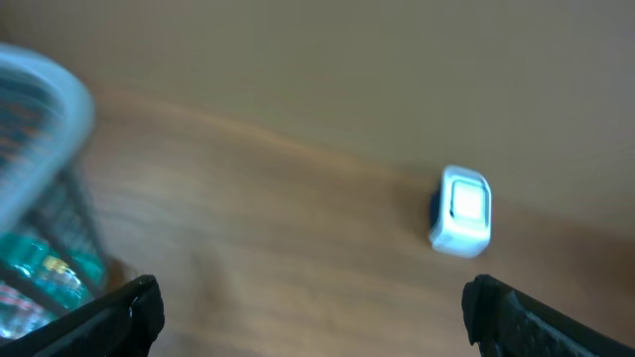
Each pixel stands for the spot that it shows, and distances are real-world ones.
Can you measure pixel <142, 58> to pixel <163, 245>?

about 33.1 cm

As seen in the photo, which lies farther from the camera: pixel <552, 222> or pixel <211, 238>?

pixel <552, 222>

the depth at pixel <142, 58>?

about 55.7 cm

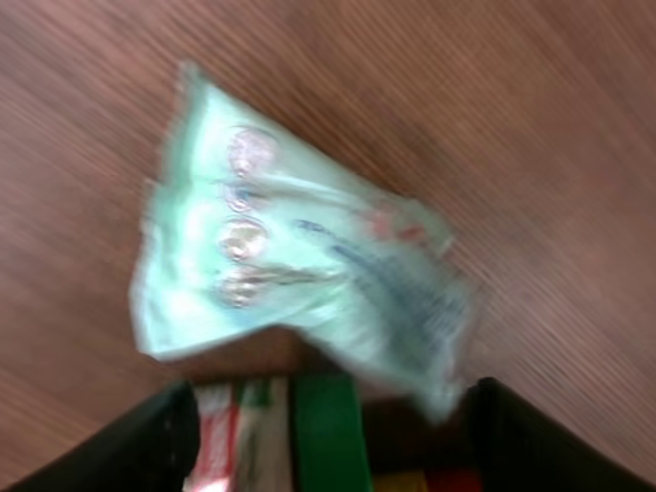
Can you measure pixel <222, 122> to pixel <209, 52>?

about 2.2 cm

As seen in the photo, which lies farther from the camera: pixel <297, 263> or pixel <647, 375>?

pixel <647, 375>

the depth at pixel <611, 28>?

about 15.3 cm

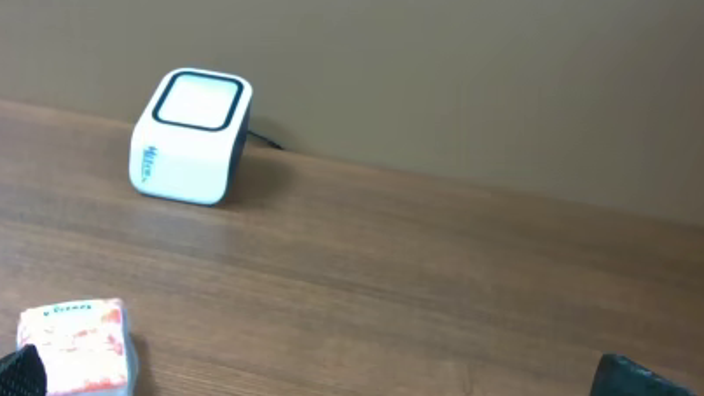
Can you measure pixel <11, 9> to pixel <82, 54>?

about 9.1 cm

As seen in the photo, which lies farther from the camera: pixel <402, 273> or pixel <11, 9>?

pixel <11, 9>

the depth at pixel <82, 54>?

about 61.4 cm

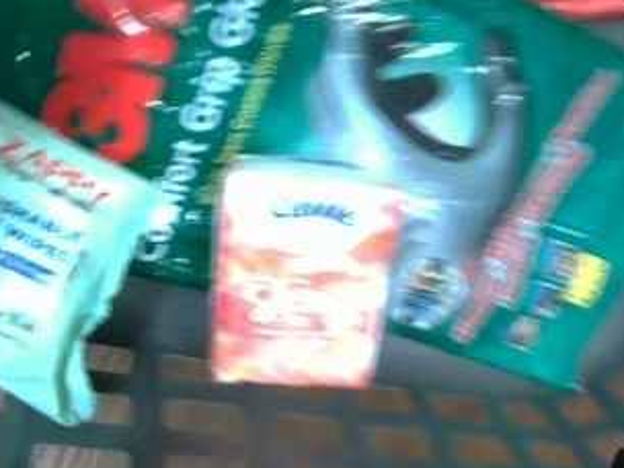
Can you measure pixel <282, 235> to pixel <239, 126>?

about 3.7 cm

the depth at pixel <563, 284>?

about 26.7 cm

